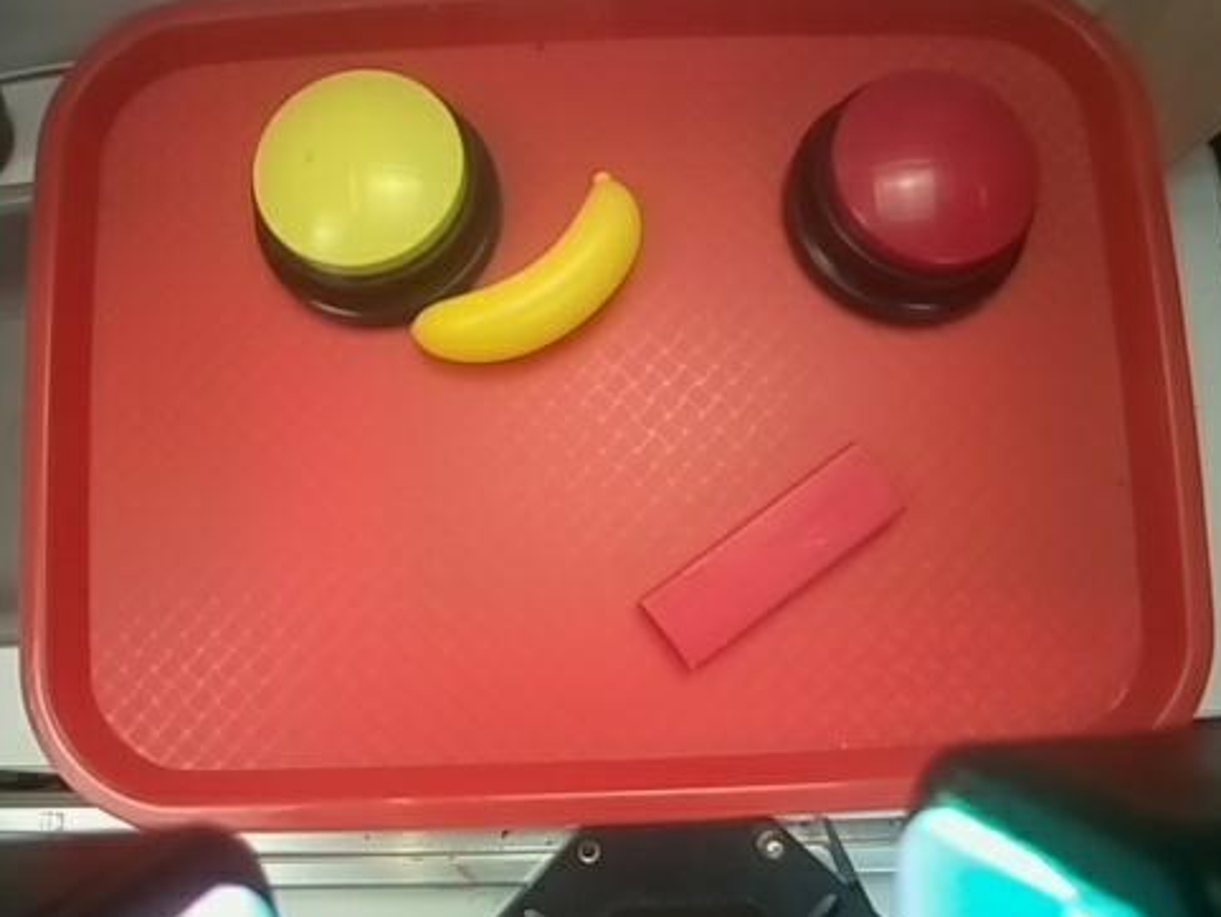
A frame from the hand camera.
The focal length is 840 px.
Actual length of the block, please.
About 0.093 m, I think.
Any idea how wide the block is?
0.028 m wide.
Estimate the distance between the camera and the block.
It's about 0.280 m away.
